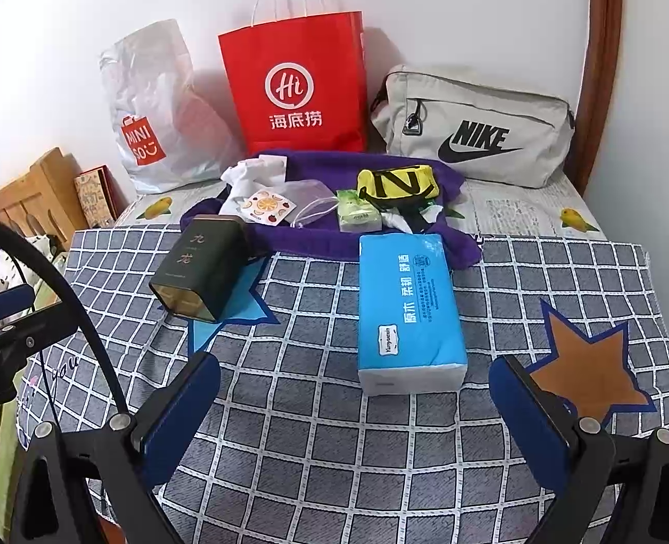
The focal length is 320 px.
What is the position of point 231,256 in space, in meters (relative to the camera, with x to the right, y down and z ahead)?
(-0.122, -0.017, 0.362)

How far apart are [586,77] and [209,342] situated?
840 millimetres

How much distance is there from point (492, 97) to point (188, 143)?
1.726 ft

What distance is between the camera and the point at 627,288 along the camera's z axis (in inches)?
11.40

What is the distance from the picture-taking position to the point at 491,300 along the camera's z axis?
321 millimetres

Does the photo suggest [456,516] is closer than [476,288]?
Yes

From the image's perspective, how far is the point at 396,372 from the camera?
0.765 ft

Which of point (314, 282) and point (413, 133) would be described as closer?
point (314, 282)

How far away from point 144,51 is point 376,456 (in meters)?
0.622

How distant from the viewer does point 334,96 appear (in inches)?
18.39

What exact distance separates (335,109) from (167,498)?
1.889 ft

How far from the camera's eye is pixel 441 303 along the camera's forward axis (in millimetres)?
262

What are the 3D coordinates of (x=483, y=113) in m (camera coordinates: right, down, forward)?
(0.235, -0.254, 0.423)

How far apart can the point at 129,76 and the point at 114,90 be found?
1.64 inches

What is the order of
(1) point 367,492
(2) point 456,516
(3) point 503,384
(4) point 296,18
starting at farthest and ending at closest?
(4) point 296,18 > (1) point 367,492 > (2) point 456,516 > (3) point 503,384

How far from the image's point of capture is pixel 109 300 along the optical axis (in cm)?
39.2

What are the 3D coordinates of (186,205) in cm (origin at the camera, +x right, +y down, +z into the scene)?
(-27.2, -11.9, 52.9)

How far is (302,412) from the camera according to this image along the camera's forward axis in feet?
0.877

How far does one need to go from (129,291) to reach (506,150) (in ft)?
2.046

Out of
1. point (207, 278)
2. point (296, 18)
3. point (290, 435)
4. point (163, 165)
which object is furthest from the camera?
point (163, 165)

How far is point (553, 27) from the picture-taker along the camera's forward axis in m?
0.376

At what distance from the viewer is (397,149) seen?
50.4cm

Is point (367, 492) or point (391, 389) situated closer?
point (367, 492)
